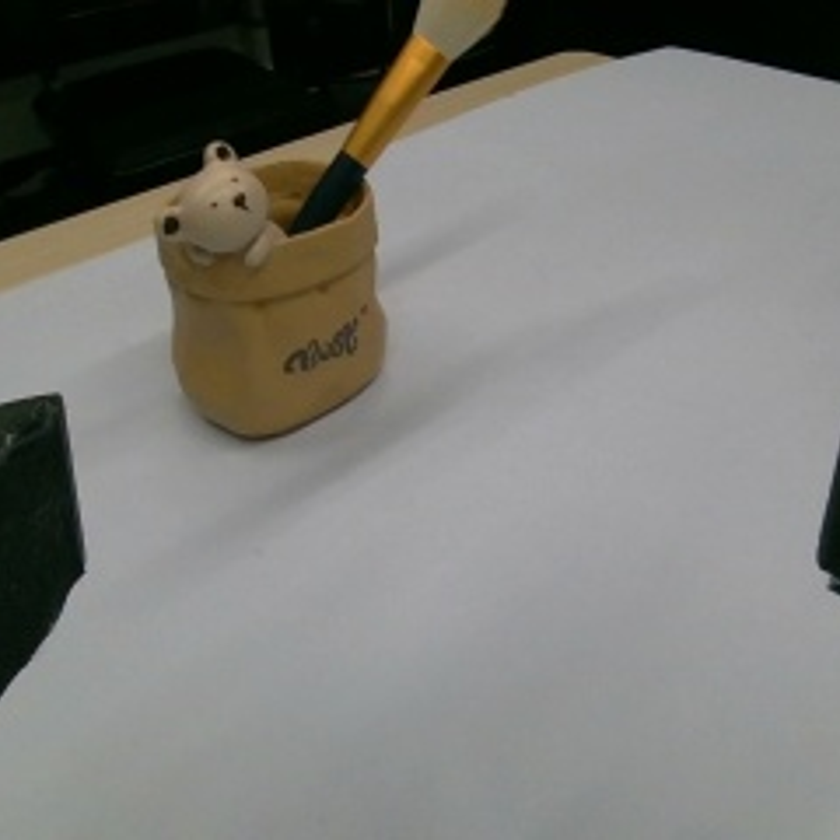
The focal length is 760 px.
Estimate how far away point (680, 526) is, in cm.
24.9
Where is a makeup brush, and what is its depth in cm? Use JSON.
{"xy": [428, 61], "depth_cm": 26.1}
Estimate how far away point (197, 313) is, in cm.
26.1
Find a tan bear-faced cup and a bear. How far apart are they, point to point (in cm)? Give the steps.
Tan bear-faced cup: pixel (278, 313), depth ≈ 25.7 cm
Bear: pixel (215, 218), depth ≈ 22.5 cm
Difference across the image ≈ 2.7 cm
Depth difference = 25.7 - 22.5 = 3.2 cm
Distance = sqrt(difference across the image^2 + depth difference^2) = sqrt(2.7^2 + 3.2^2) = 4.2 cm
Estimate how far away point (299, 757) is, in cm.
19.6
